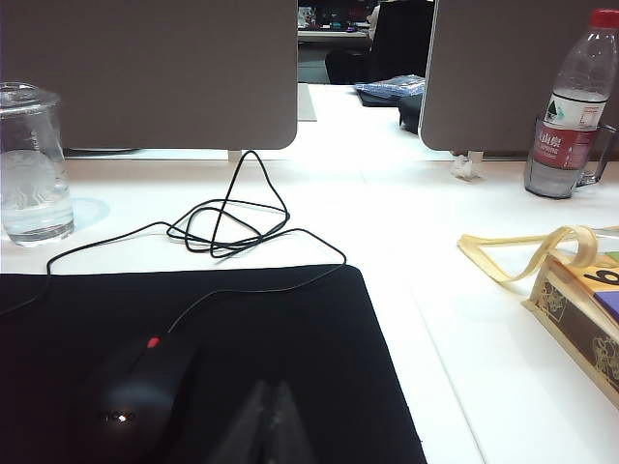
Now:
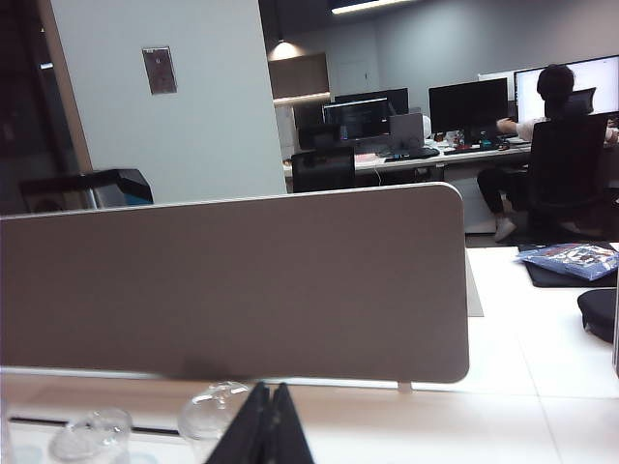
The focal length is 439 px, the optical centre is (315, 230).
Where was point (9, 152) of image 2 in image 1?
out of view
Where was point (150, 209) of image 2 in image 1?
out of view
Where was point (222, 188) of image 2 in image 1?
hidden
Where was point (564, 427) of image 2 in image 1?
[374, 176]
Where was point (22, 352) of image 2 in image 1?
out of view
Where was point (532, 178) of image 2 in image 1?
[373, 54]
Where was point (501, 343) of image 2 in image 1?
[330, 135]
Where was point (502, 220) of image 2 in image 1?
hidden
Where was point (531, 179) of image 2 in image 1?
[373, 55]
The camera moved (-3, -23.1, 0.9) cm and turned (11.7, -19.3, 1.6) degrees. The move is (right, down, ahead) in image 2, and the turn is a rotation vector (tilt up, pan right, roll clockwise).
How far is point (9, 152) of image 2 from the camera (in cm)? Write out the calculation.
Same point in image 1: out of view, so can't triangulate
Estimated depth ≈ 334.5 cm
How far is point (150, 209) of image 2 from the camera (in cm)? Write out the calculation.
Same point in image 1: out of view, so can't triangulate
Estimated depth ≈ 72.6 cm
